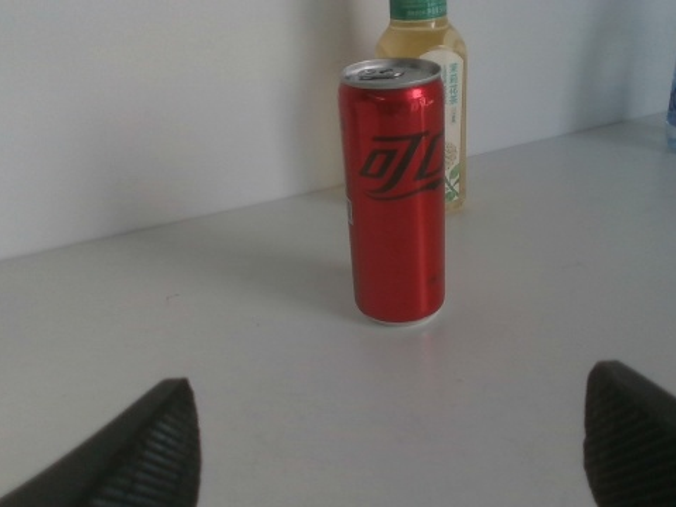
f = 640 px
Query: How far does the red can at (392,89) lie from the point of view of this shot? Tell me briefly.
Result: About 12.4 inches from the camera.
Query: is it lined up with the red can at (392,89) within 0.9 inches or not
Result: no
